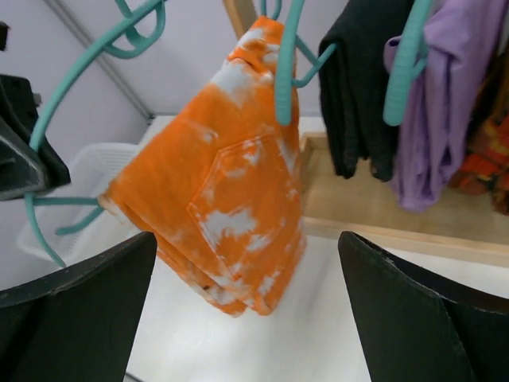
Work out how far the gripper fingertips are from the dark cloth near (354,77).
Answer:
24.8 centimetres.
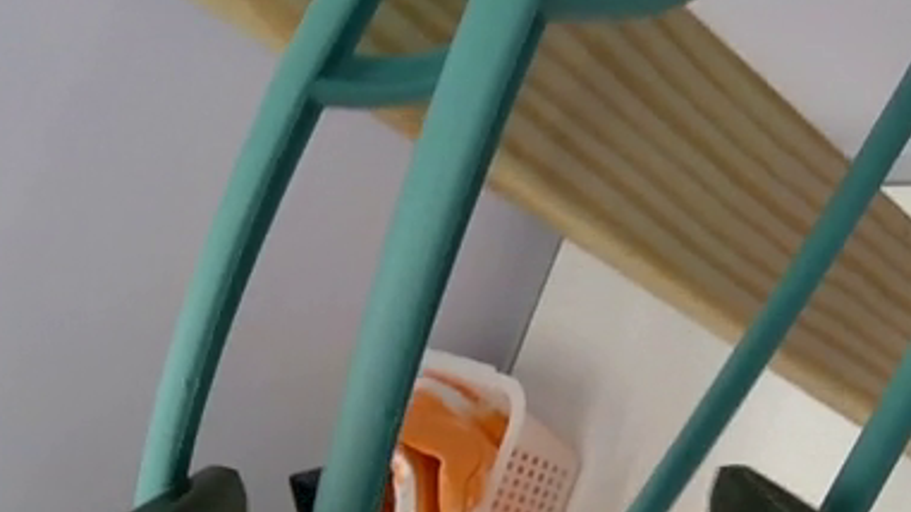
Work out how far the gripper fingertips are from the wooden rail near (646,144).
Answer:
6.9 centimetres.
